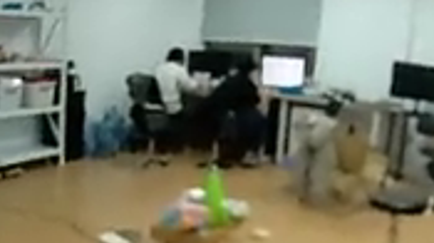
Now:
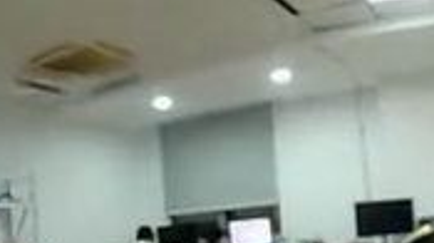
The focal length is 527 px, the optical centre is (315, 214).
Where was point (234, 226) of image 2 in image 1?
[267, 61]
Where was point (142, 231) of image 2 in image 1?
[174, 53]
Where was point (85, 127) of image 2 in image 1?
out of view
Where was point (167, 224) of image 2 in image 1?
[200, 49]
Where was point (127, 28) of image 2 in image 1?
out of view
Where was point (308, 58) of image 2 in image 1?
out of view
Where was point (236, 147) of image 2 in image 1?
out of view
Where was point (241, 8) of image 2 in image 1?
out of view
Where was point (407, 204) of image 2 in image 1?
out of view
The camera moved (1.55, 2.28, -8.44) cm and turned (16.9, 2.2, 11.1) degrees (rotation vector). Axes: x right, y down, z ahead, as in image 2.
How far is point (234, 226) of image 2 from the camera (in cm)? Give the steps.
Match in image 1: (267, 61)
Lens distortion: too large to triangulate
Depth by eye ≈ 532.3 cm
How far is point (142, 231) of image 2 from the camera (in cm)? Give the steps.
Match in image 1: (174, 53)
Lens distortion: too large to triangulate
Depth by eye ≈ 556.3 cm
